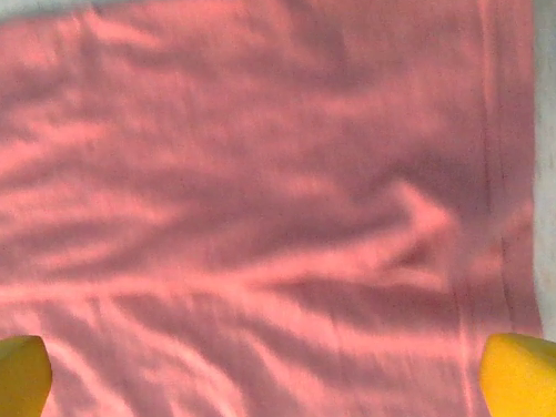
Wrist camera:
Checking: how far is pixel [144, 176] from my camera right now?
A. 5.0 cm B. 10.3 cm C. 21.3 cm
Answer: C
Looking at this photo, what's the depth of pixel [407, 124]?
A. 19.6 cm B. 41.2 cm
Answer: A
What's the z-distance of the t-shirt near [233, 181] from the camera?
A. 36.1 cm B. 20.7 cm
Answer: B
Could you check if pixel [268, 275] is closer to the camera than 30 cm?
A. No B. Yes
Answer: B
Estimate how far pixel [407, 124] lies from pixel [181, 261] in the physical scene.
A. 2.9 cm B. 26.1 cm C. 12.5 cm D. 6.0 cm
Answer: C
I need the actual distance from the t-shirt near [233, 181] to pixel [313, 296], not the on-screen one.
A. 6.6 cm B. 14.1 cm
Answer: A
Pixel [144, 176] from pixel [208, 146], distance?
A. 8.2 cm B. 2.4 cm C. 3.6 cm D. 5.4 cm
Answer: C
Tell me if pixel [313, 296] is nearer to the camera than 10 cm.
A. No B. Yes
Answer: A
